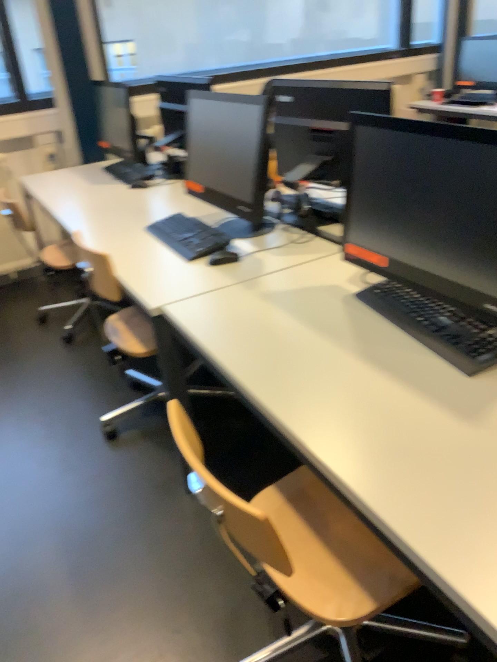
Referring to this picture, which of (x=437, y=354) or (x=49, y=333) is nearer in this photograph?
(x=437, y=354)

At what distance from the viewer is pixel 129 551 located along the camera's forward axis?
172 centimetres

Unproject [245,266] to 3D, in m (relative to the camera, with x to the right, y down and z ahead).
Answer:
(0.00, -0.18, 1.78)

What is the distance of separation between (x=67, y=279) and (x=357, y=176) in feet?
9.17

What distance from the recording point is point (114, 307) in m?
3.23

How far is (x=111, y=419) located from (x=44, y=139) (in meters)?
2.17

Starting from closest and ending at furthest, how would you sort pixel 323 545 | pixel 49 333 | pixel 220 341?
pixel 323 545
pixel 220 341
pixel 49 333

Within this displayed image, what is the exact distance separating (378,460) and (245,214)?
49.1 inches

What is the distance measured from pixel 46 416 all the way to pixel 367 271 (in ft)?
5.02

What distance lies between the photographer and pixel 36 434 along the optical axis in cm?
228

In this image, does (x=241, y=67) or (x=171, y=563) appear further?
(x=241, y=67)

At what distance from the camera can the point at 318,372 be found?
1218 millimetres

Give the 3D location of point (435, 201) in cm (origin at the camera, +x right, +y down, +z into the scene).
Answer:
(42, -28, 125)

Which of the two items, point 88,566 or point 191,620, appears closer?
point 191,620

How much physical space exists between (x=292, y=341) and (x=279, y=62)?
366 cm

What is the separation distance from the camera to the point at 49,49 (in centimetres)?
318

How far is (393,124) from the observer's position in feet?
4.32

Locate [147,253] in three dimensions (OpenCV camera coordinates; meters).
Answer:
(-0.35, -0.25, 1.94)

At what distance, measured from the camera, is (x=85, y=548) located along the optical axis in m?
1.75

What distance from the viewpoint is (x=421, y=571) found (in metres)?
0.79

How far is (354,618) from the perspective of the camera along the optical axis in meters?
1.08

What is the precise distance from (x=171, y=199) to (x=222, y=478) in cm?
131

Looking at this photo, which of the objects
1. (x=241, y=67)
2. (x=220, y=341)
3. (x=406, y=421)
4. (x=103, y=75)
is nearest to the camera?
(x=406, y=421)
